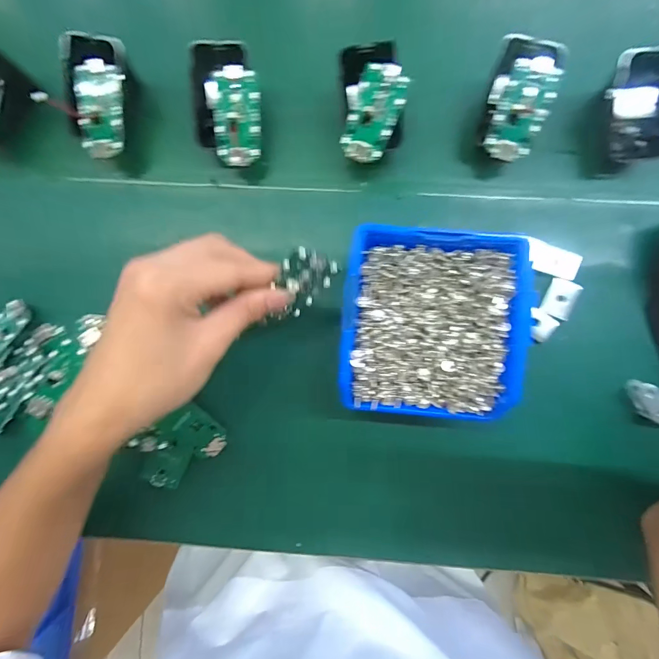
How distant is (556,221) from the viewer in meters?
0.310

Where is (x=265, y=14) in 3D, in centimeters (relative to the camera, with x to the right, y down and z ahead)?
(-18.5, -90.2, 109.7)

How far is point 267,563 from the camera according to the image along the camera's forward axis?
1.091 ft

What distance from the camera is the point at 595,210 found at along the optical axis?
0.291 m

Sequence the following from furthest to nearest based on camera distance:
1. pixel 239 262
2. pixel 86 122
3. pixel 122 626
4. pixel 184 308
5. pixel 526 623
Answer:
pixel 526 623, pixel 122 626, pixel 86 122, pixel 239 262, pixel 184 308

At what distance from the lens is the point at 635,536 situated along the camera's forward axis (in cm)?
26.8

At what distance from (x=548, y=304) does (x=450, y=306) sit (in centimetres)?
9.3

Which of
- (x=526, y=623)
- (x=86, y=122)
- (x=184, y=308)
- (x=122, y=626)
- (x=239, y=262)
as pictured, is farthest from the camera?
(x=526, y=623)

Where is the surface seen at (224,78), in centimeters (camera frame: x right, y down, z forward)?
(-7.6, -18.0, 27.2)

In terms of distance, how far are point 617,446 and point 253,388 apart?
0.303 m

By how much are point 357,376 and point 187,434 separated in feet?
0.490

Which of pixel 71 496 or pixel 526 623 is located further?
pixel 526 623

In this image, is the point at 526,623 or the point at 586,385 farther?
the point at 526,623

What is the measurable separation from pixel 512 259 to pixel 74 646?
2.865ft

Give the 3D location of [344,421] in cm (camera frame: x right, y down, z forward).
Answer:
(1.4, 8.5, 33.0)

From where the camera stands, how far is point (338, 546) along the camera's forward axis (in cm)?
30.3

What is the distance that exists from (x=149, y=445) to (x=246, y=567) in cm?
15.5

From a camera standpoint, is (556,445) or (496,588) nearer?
(556,445)

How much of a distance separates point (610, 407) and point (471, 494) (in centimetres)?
13.6

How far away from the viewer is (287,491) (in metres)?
0.299

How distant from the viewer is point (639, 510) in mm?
273

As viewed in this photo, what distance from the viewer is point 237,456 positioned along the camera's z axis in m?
0.297

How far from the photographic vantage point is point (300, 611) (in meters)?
0.279
